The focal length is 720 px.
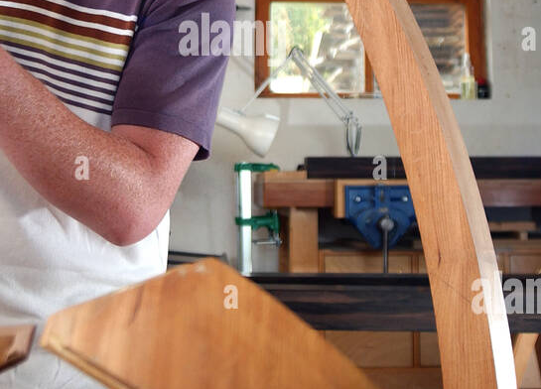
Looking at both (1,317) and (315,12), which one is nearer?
(1,317)

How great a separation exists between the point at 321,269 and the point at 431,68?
2.96 metres

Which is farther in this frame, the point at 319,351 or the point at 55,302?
the point at 55,302

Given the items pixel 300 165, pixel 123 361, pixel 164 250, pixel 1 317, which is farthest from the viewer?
pixel 300 165

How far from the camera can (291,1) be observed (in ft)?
14.2

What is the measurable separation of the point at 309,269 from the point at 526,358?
1.18 meters

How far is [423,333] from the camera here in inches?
151

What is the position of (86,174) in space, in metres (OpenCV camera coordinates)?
(-0.20, -0.02, 0.79)

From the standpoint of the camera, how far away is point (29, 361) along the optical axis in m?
0.95

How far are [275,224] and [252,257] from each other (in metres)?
1.01

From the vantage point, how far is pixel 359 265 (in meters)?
3.74

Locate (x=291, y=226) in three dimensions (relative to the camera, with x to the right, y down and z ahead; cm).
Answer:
(10, 15, 366)

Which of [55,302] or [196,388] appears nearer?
[196,388]

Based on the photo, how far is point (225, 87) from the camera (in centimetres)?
438

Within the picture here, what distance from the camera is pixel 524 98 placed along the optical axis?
14.6 feet

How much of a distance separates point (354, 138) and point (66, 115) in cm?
331

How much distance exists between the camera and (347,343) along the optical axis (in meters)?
3.64

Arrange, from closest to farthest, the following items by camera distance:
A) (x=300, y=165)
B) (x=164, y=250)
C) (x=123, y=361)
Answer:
1. (x=123, y=361)
2. (x=164, y=250)
3. (x=300, y=165)

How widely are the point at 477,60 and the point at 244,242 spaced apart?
2.03 metres

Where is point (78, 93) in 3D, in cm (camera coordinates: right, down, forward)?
(-27, -14, 98)

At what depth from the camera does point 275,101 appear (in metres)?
4.38

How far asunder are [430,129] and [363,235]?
2683 millimetres

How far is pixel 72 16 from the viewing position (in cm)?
97
